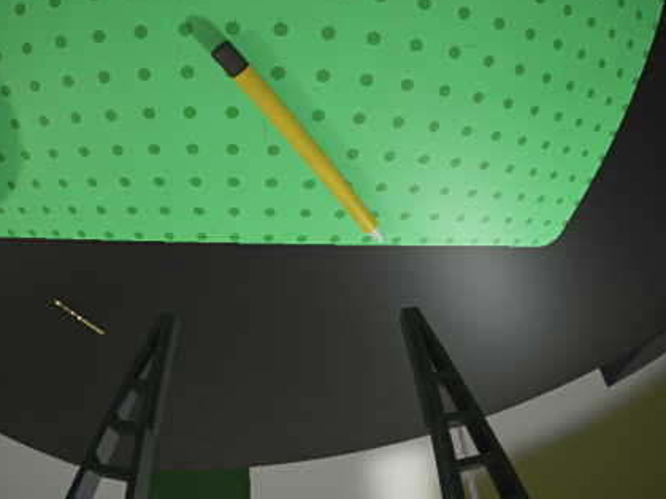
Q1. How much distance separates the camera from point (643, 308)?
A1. About 430 millimetres.

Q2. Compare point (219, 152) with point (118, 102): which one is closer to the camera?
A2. Point (118, 102).

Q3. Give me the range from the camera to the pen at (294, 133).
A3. About 160 millimetres.

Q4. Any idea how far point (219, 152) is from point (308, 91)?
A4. About 54 millimetres.

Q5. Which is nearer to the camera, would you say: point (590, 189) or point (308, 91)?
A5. Point (308, 91).

